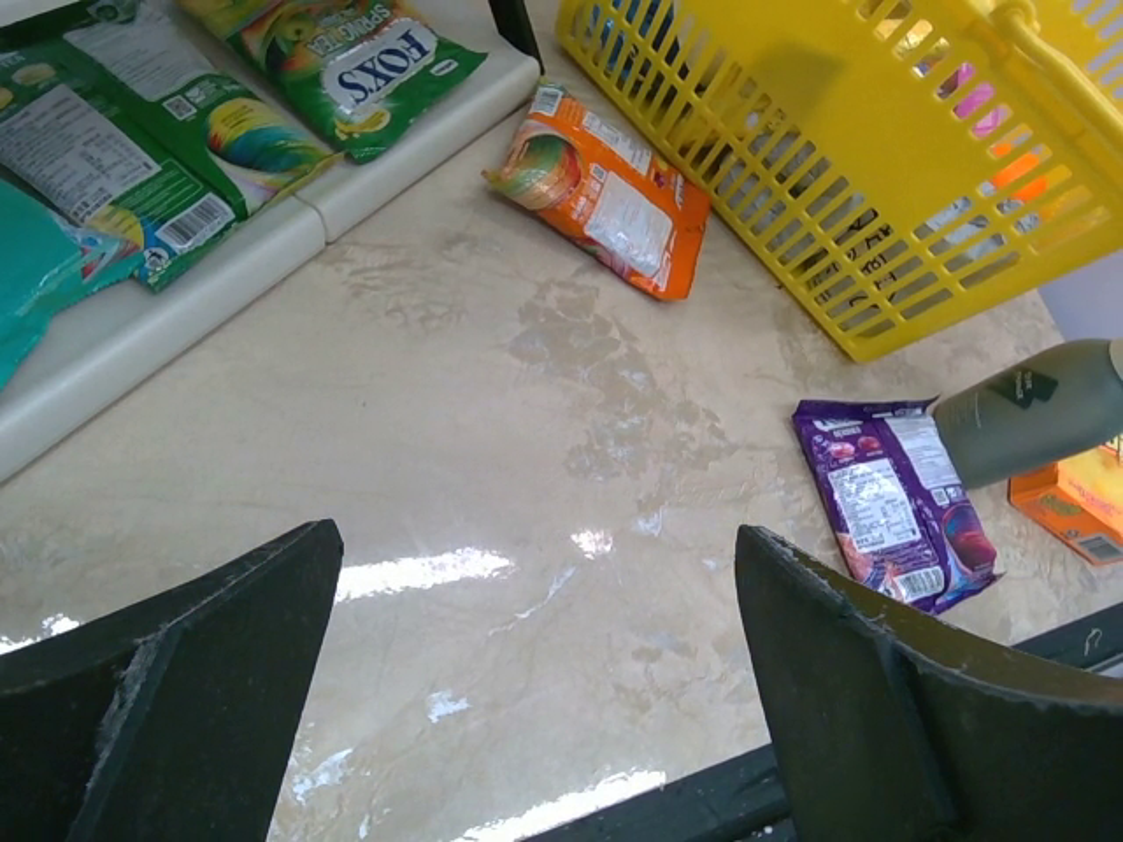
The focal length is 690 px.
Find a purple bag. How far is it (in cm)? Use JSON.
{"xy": [906, 527], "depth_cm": 47.0}
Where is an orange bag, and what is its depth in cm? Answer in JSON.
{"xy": [574, 171], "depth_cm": 46.2}
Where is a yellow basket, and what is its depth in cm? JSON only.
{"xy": [909, 156], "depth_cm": 42.2}
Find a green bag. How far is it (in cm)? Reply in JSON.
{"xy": [360, 69], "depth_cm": 41.8}
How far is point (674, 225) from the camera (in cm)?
50.9
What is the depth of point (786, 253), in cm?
53.2
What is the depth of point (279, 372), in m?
0.370
